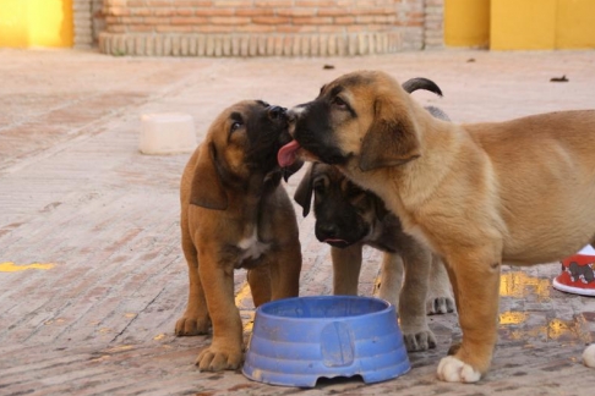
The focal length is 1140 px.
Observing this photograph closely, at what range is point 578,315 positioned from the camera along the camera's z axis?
5577mm

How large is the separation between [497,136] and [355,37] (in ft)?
51.0

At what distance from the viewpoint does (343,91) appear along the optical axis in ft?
14.7

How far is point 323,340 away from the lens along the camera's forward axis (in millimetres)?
4517

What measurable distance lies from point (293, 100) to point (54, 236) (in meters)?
6.16

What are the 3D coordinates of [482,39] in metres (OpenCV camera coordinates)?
(3.61, -3.08, 22.12)

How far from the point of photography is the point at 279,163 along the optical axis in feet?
15.9

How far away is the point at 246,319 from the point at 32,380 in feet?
4.54

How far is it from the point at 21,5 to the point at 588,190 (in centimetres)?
1919

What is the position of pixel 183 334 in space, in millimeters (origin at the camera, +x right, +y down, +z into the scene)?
(-546, 652, 5458)

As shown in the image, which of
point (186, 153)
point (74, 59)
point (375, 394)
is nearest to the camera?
point (375, 394)

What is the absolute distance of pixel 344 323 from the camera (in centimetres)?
453

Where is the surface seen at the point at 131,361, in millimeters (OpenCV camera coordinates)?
(-716, 706, 4943)

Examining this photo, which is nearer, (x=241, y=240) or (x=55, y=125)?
(x=241, y=240)

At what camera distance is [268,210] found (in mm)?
5114

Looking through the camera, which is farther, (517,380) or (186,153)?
(186,153)

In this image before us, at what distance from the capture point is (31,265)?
671 centimetres

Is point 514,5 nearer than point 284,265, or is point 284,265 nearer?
point 284,265

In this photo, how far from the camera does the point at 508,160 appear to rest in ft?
15.3

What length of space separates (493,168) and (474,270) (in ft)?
1.54

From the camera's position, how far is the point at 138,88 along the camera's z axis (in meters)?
15.2

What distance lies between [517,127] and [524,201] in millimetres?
340

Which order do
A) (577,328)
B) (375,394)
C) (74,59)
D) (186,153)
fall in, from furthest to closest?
(74,59) > (186,153) > (577,328) > (375,394)
